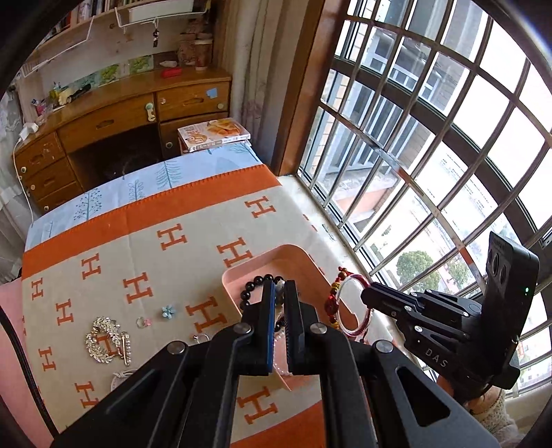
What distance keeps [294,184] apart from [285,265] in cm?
71.7

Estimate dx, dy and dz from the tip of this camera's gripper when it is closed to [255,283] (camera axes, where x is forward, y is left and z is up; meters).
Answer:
(0.175, 0.028, -0.038)

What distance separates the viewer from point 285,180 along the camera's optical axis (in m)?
0.994

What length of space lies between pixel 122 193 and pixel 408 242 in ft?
2.526

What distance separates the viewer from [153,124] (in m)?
0.739

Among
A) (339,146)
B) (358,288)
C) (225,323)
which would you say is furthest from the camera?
(339,146)

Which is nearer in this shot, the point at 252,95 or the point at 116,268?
the point at 116,268

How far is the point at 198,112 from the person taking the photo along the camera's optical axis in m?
0.799

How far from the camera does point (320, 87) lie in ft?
2.131

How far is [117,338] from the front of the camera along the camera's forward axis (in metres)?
0.220

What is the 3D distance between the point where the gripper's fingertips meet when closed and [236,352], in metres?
0.065

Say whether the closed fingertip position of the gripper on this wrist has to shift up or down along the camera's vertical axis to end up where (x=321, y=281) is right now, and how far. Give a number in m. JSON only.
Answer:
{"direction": "down", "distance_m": 0.033}

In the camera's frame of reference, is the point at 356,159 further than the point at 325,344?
Yes

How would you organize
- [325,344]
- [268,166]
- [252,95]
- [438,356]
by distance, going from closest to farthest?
[325,344] < [438,356] < [252,95] < [268,166]

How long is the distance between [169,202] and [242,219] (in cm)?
15.0

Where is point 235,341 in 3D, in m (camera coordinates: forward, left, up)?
(0.070, 0.014, -0.040)

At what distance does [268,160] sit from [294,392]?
0.985 meters

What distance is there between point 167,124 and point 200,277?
0.810 m

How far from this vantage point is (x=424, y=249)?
1.676ft

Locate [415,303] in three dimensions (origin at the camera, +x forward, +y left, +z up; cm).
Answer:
(15.5, -12.8, -6.3)

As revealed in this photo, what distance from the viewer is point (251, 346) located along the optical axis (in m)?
0.073

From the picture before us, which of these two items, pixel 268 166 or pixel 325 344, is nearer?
pixel 325 344

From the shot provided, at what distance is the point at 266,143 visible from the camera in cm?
98.4

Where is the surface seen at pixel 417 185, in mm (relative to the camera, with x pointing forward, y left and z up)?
(471, -388, 131)

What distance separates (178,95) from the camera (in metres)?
0.685

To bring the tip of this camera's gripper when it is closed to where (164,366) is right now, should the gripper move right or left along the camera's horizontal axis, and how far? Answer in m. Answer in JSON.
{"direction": "left", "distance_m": 0.037}

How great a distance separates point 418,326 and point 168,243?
0.358 meters
